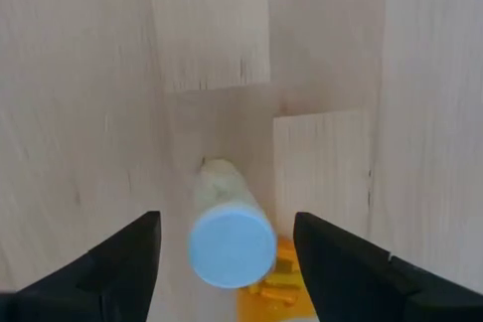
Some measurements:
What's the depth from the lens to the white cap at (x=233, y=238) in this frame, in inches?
About 3.6 in from the camera.
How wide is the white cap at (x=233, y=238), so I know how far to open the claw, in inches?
1.0 in, roughly.
